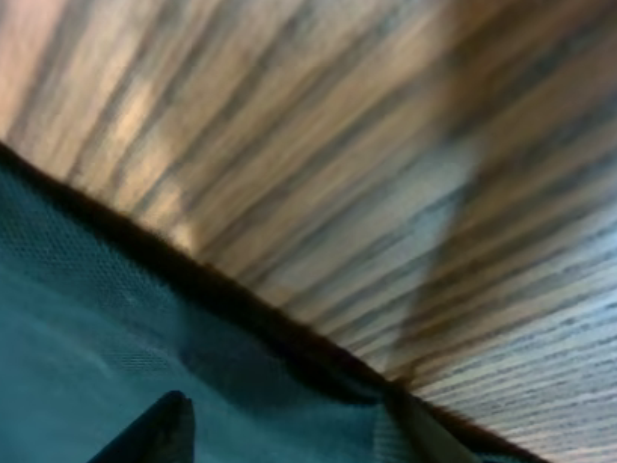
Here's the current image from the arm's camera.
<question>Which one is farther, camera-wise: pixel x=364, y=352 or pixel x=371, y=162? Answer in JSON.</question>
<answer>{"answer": "pixel x=364, y=352"}</answer>
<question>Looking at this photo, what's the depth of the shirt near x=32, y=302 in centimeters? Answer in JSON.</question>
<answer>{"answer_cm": 9.9}</answer>
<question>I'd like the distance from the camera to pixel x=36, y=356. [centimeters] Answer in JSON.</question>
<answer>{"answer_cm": 11.7}</answer>
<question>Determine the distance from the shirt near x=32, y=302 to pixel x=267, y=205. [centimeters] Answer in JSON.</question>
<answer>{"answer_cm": 6.4}</answer>
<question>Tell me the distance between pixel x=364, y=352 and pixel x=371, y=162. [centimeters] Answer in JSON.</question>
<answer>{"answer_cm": 4.1}</answer>
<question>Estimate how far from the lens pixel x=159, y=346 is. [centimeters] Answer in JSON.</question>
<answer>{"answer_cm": 9.8}</answer>
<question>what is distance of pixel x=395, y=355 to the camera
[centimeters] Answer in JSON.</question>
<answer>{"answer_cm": 8.5}</answer>
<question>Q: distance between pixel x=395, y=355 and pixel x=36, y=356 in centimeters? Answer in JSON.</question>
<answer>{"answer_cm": 8.9}</answer>
